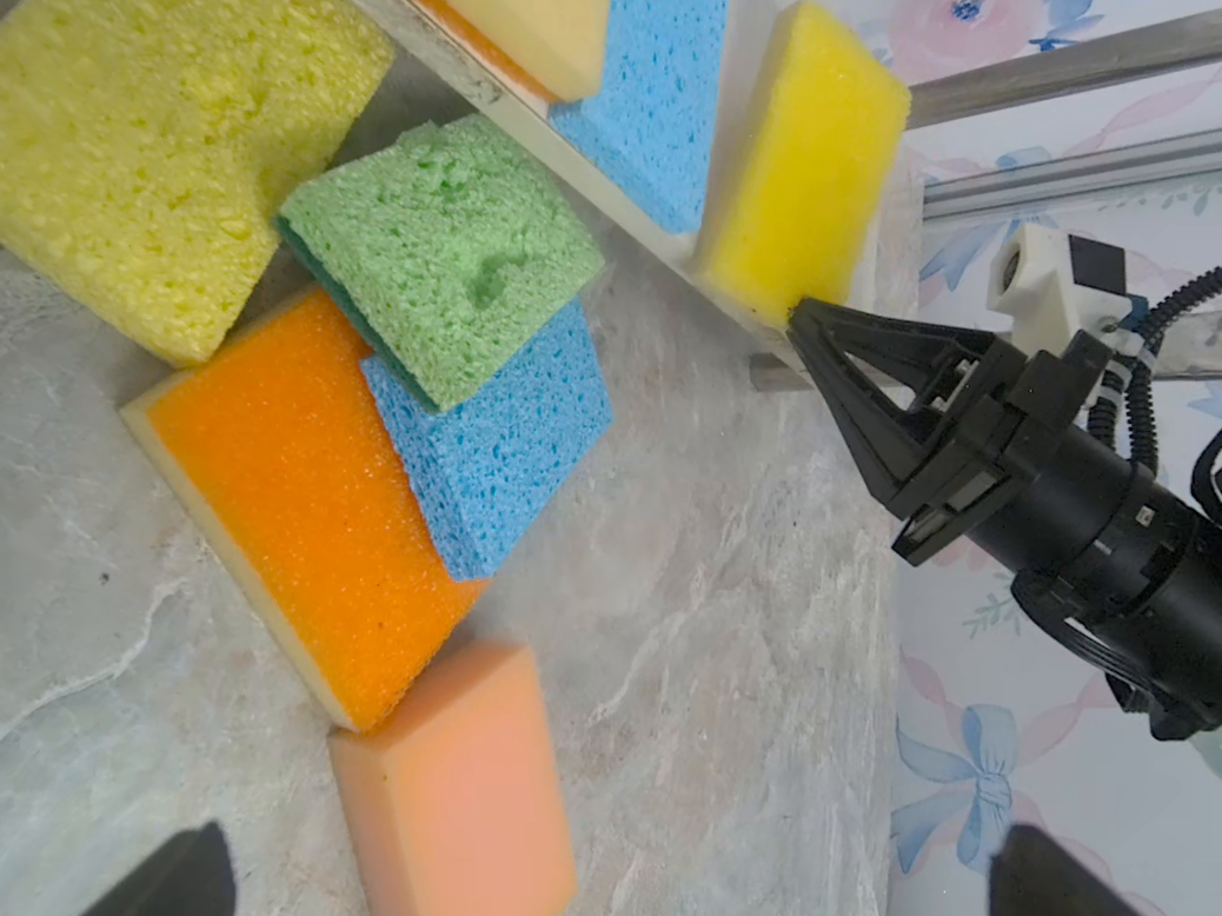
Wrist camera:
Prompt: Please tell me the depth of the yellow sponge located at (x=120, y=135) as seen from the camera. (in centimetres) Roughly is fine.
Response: ~19 cm

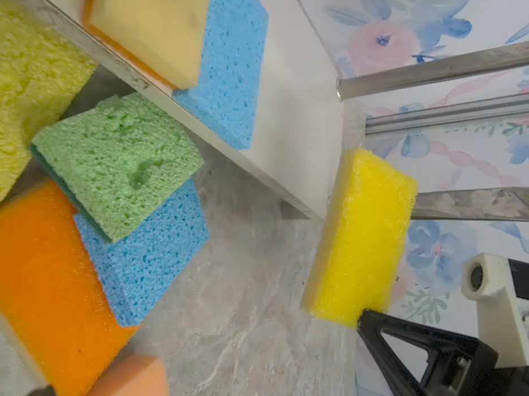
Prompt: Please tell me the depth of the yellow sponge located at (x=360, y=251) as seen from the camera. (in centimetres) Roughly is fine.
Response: ~28 cm

